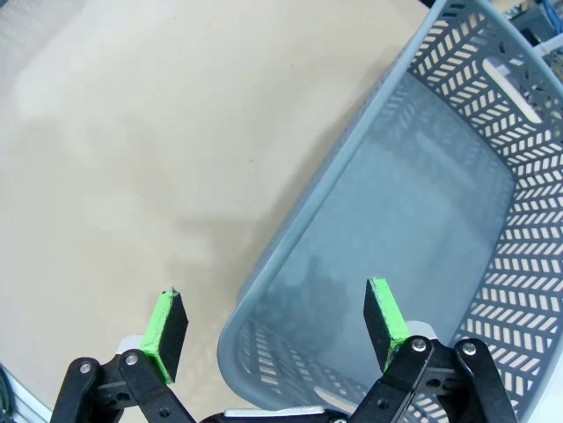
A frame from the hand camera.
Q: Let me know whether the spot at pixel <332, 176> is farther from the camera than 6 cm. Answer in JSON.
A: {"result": true}
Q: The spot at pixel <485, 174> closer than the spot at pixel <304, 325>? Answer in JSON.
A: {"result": false}
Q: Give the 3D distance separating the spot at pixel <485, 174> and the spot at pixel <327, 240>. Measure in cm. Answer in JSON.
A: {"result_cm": 19.3}
